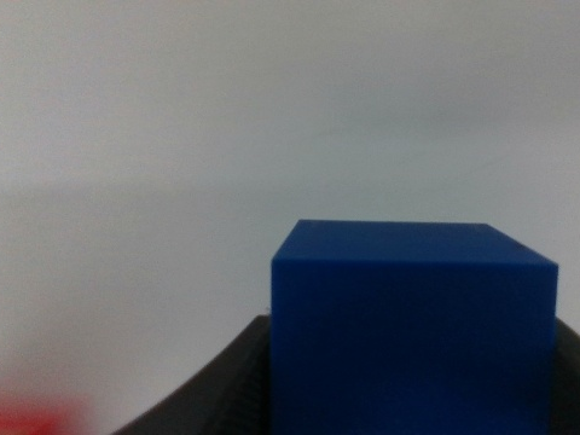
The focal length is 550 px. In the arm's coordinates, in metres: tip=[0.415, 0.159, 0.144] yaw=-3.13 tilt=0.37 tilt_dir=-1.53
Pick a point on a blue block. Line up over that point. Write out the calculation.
Blue block: at (413, 328)
Spot straight below the gripper: (401, 362)
Gap right in the image ≈ 0.003 m
Gap up in the image ≈ 0.007 m
Image right, in the arm's axes = (cos(yaw), sin(yaw)) = (cos(-3.13), sin(-3.13)) = (-1.000, -0.012)
Image up, in the arm's axes = (-sin(yaw), cos(yaw)) = (0.012, -1.000)
Move = gap right × image right + gap up × image up = 0.003 × (-1.000, -0.012) + 0.007 × (0.012, -1.000) = (-0.003, -0.007) m
Target = tip + move = (0.415, 0.159) + (-0.003, -0.007) = (0.412, 0.152) m
Distance to move = √((-0.003)² + (-0.007)²) = 0.008 m
Lined up to begin with (within 0.02 m)? 0.008 < 0.02, so yes
